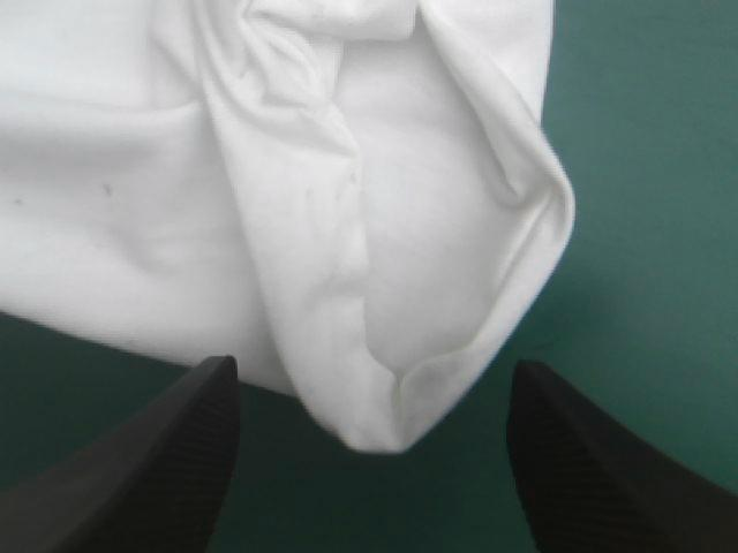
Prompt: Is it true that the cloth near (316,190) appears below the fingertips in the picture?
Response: No.

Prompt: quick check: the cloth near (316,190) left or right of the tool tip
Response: Easy: left.

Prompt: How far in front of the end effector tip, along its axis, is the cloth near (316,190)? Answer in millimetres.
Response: Roughly 24 millimetres ahead of the tips.

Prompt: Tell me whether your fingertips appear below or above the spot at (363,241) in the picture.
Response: In the picture, the fingertips are below the spot at (363,241).

